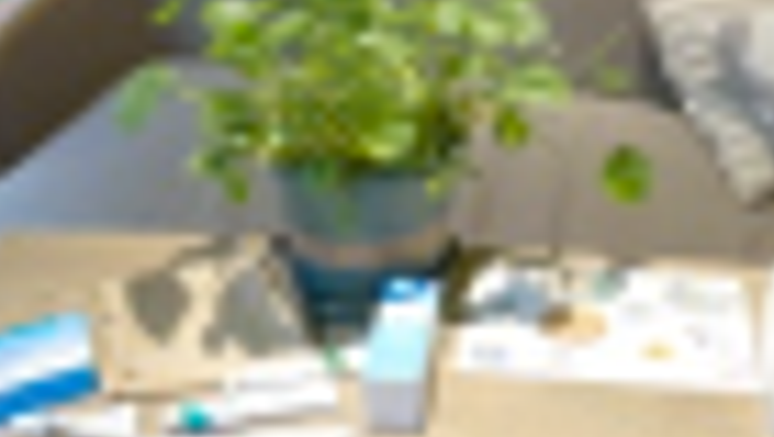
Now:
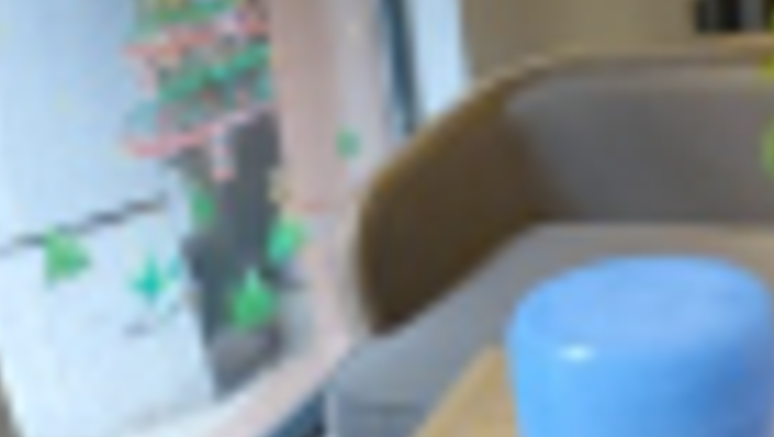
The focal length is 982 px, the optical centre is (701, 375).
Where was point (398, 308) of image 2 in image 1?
[9, 152]
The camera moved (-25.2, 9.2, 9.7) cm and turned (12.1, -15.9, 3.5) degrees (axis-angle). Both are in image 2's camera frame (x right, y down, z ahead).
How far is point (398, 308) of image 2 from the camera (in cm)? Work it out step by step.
Match in image 1: (9, 152)
Lens distortion: too large to triangulate
Depth by eye ≈ 135.5 cm
